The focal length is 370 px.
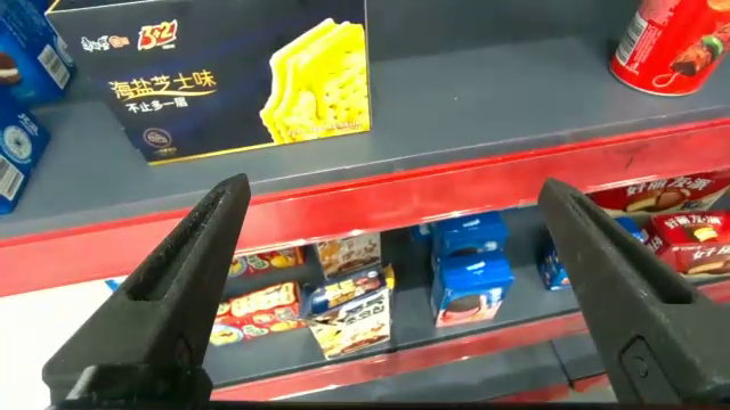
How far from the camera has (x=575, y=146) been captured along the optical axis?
25.5 cm

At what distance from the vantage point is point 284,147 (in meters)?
0.262

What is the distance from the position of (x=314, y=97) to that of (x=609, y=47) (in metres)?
0.269

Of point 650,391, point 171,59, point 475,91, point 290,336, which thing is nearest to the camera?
point 650,391

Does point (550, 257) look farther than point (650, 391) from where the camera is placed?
Yes

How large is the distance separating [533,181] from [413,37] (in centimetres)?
18.0

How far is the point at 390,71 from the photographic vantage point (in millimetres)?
312

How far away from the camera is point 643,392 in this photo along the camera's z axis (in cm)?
7.6

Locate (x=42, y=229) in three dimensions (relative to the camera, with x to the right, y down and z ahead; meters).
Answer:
(-0.201, 0.013, 0.229)

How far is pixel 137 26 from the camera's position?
0.630ft

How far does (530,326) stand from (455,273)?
0.656 ft

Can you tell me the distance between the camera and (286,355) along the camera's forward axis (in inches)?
22.33

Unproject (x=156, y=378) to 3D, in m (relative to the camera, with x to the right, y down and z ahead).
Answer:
(-0.037, 0.031, 0.066)

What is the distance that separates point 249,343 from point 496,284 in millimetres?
386

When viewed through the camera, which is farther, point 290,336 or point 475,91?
point 290,336

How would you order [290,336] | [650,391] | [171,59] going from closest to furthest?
[650,391], [171,59], [290,336]

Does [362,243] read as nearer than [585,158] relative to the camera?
No

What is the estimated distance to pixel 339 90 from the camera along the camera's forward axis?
0.782 ft

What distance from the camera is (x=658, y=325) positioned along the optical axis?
7.2 cm

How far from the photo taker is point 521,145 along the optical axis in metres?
0.254

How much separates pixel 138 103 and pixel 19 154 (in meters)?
0.101

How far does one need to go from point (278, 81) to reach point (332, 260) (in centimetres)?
43.0

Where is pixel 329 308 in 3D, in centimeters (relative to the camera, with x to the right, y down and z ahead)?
(-4.5, 12.4, 46.3)
